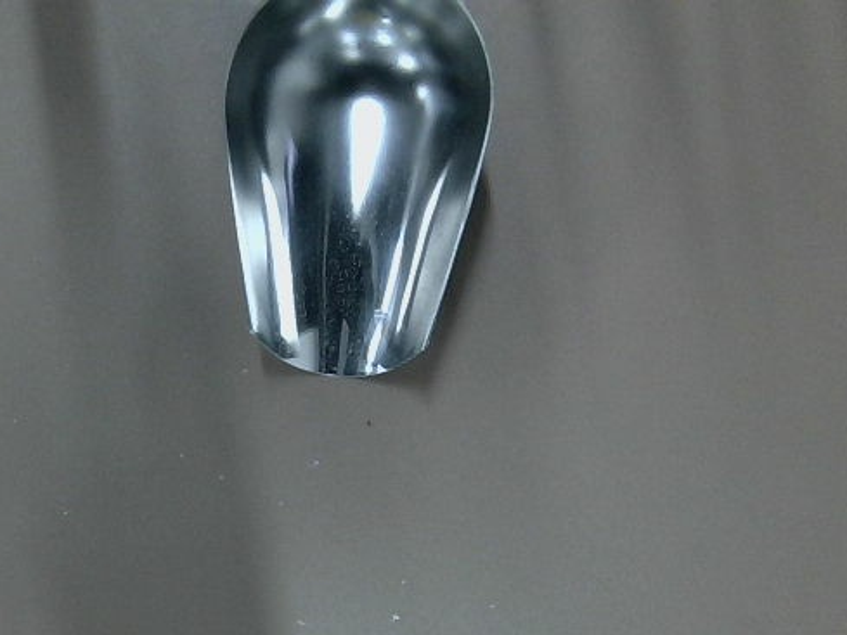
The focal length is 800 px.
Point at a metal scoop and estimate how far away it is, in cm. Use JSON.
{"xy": [361, 99], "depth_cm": 29.1}
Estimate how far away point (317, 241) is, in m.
0.299
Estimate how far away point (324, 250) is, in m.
0.299
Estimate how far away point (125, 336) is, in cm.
33.4
